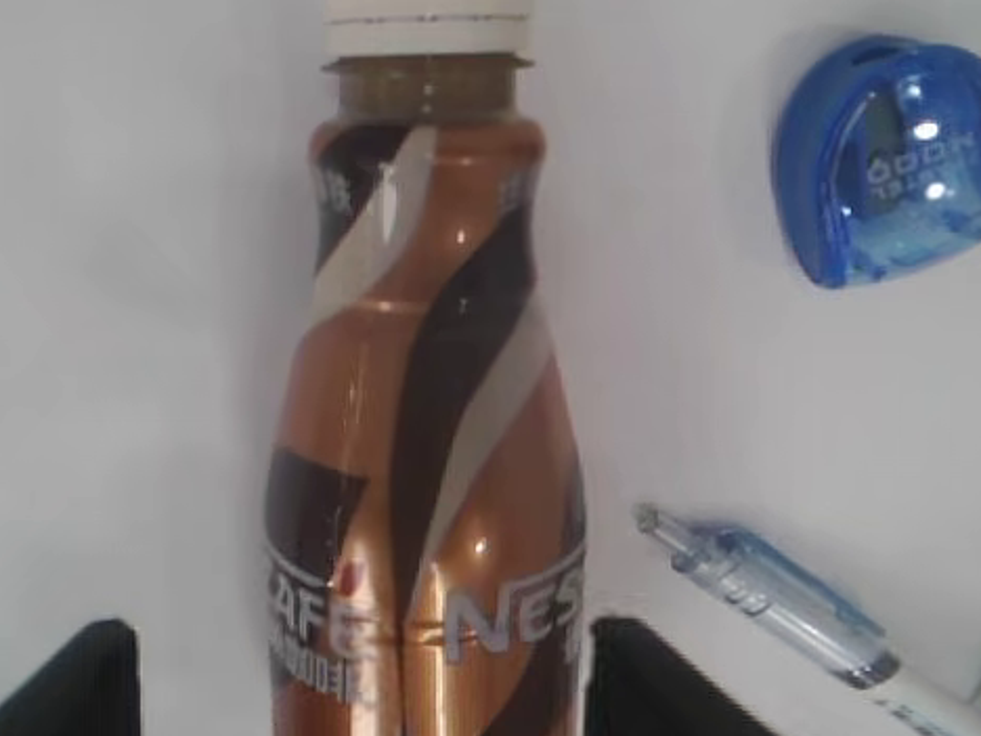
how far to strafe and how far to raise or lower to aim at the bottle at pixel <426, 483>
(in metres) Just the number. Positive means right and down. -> [0.01, -0.01]
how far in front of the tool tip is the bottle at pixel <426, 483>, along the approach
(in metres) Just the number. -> 0.04
